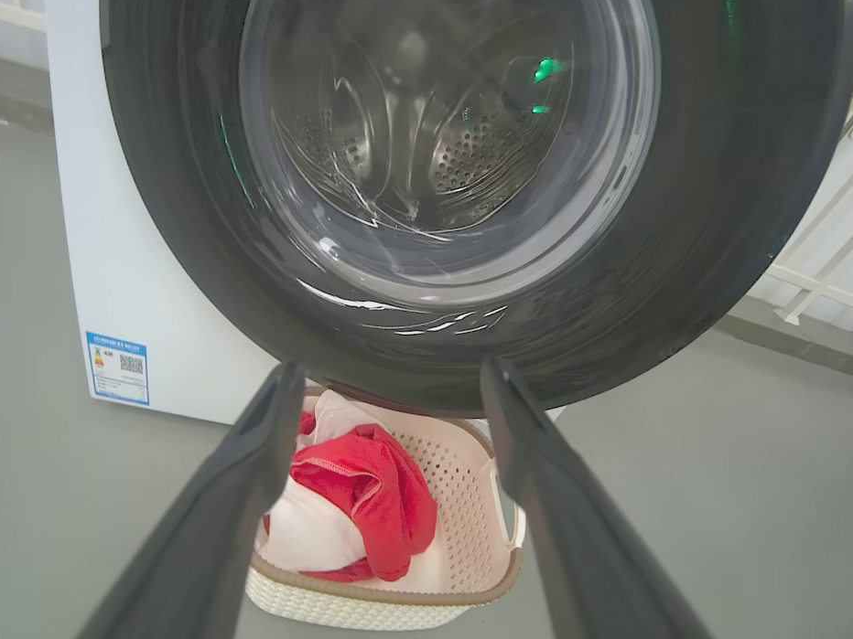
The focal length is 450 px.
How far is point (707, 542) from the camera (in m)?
0.78
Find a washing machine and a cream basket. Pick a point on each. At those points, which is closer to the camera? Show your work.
Washing machine: at (414, 176), depth ≈ 46.2 cm
Cream basket: at (462, 574), depth ≈ 53.8 cm
Depths: 46.2 < 53.8
Closer: washing machine
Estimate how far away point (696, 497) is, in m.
0.86
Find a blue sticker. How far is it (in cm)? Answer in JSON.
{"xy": [117, 355], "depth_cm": 57.2}
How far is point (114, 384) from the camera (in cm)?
60.3
